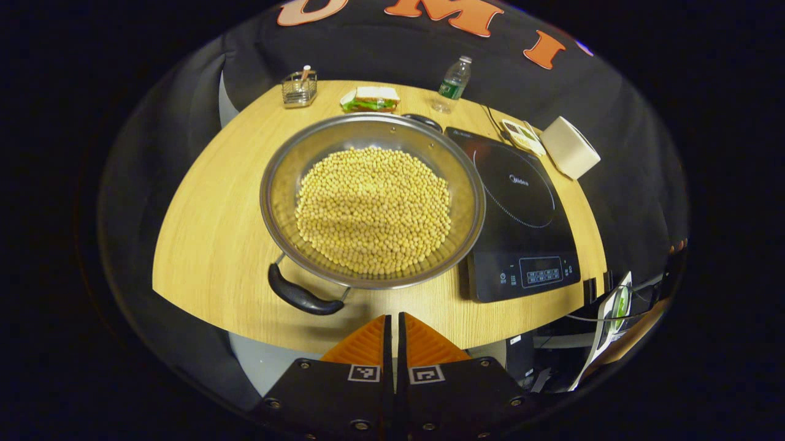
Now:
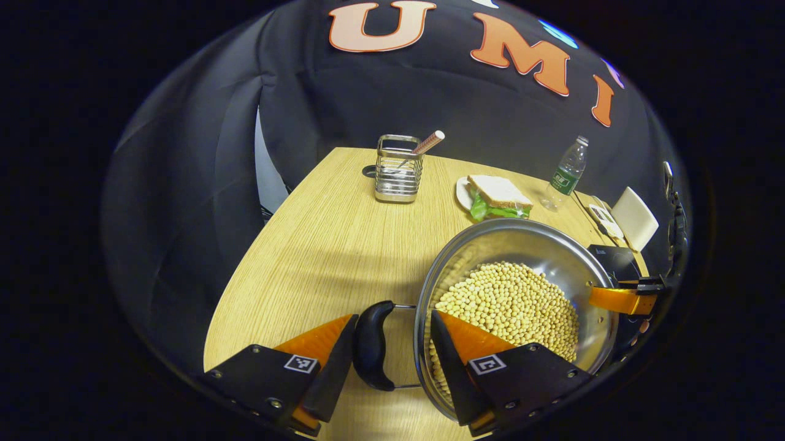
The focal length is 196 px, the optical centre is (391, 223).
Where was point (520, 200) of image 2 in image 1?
[386, 97]
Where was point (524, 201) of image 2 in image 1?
[389, 97]
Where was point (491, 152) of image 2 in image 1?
[405, 78]
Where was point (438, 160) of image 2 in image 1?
[349, 85]
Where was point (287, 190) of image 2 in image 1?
hidden
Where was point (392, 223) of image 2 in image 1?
[287, 119]
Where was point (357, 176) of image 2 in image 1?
[281, 100]
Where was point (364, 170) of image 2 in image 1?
[287, 96]
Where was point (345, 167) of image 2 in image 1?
[276, 95]
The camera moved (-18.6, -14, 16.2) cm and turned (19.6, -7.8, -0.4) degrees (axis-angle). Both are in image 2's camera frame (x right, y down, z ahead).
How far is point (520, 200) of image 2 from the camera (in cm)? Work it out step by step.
Same point in image 1: (386, 97)
Lens distortion: too large to triangulate
Depth ≈ 29.5 cm
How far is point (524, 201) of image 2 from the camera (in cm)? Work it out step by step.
Same point in image 1: (389, 97)
Lens distortion: too large to triangulate
Depth ≈ 29.4 cm
